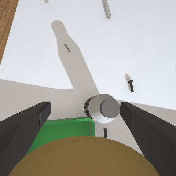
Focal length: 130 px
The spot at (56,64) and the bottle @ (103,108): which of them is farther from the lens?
The spot at (56,64)

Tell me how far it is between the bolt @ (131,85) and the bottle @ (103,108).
0.175 m

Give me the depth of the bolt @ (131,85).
0.346 m

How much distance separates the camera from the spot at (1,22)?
1.098 m

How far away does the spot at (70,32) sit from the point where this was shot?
0.351 m

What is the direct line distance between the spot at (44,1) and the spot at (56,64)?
0.178 m

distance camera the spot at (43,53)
0.332 m

